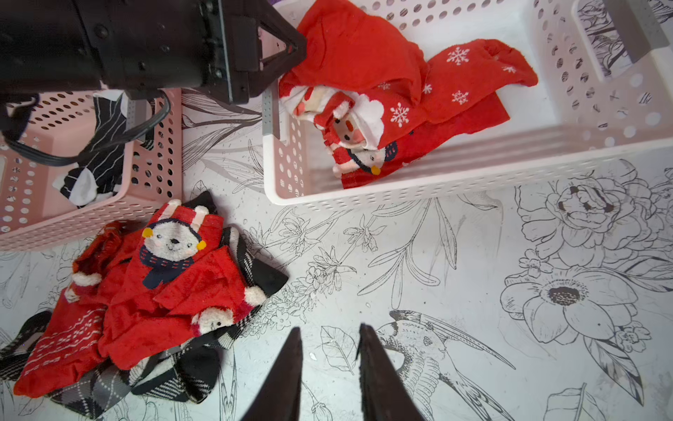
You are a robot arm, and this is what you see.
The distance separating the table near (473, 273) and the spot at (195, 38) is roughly 11.2 in.
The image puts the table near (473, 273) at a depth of 9.0 in.
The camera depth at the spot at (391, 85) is 10.2 in.
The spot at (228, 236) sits 11.1 in from the camera.
